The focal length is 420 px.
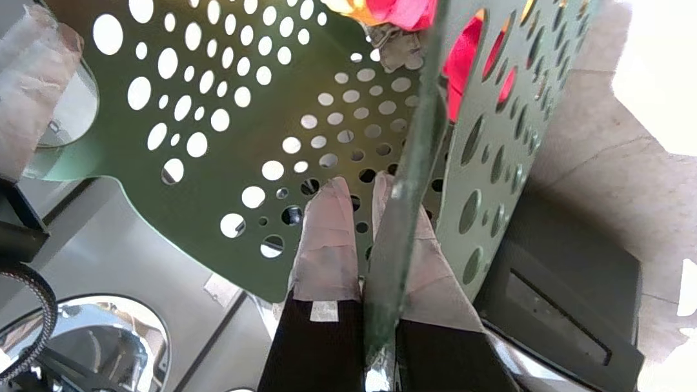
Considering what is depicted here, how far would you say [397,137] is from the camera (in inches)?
14.16

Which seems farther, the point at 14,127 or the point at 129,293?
the point at 129,293

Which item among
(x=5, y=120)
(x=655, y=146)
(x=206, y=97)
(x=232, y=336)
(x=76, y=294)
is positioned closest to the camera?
(x=5, y=120)

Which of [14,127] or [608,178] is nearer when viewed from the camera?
[14,127]

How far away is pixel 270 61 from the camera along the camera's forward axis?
343 millimetres

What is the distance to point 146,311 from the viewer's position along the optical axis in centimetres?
115.7

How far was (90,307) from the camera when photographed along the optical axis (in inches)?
39.90

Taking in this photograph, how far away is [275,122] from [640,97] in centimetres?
34.1

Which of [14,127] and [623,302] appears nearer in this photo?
[14,127]

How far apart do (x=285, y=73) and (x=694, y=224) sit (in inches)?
18.72

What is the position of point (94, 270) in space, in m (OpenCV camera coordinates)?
(-0.640, 0.187, 1.000)

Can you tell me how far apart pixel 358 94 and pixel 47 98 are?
0.245 m

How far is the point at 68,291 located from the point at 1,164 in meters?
0.979

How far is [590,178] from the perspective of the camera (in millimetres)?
499

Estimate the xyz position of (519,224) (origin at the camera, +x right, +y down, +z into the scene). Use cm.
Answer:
(19.1, 3.2, 47.9)

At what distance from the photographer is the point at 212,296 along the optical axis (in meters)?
1.353

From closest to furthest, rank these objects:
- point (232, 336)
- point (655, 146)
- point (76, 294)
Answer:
point (655, 146) → point (76, 294) → point (232, 336)

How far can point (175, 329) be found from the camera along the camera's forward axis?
1255mm

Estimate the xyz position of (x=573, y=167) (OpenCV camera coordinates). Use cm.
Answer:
(26.0, -3.3, 49.9)

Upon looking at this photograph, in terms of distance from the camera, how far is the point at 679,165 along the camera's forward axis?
17.24 inches

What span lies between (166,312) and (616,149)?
1.195 meters

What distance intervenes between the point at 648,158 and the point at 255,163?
1.322ft

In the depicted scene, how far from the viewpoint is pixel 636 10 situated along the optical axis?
0.354 meters
